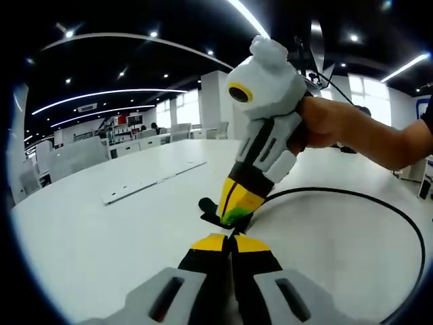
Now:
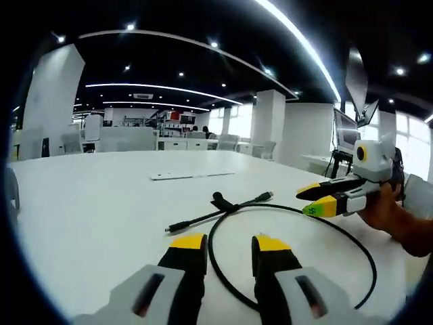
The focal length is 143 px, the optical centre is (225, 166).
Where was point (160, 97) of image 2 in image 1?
[104, 104]
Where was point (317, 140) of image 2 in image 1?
hidden
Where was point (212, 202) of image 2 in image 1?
[202, 216]
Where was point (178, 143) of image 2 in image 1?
[131, 147]
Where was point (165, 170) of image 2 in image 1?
[120, 185]
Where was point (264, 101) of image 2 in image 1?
[210, 84]
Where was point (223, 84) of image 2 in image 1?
[165, 75]
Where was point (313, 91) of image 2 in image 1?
hidden
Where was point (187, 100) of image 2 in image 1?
[132, 100]
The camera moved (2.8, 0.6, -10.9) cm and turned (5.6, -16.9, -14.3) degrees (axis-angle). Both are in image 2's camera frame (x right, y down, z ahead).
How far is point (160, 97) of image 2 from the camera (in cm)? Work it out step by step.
In image 1: (104, 104)
Lens distortion: too large to triangulate
Depth ~ 550.0 cm
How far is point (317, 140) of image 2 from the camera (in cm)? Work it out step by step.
In image 1: hidden, so can't triangulate
Depth ~ 406.7 cm
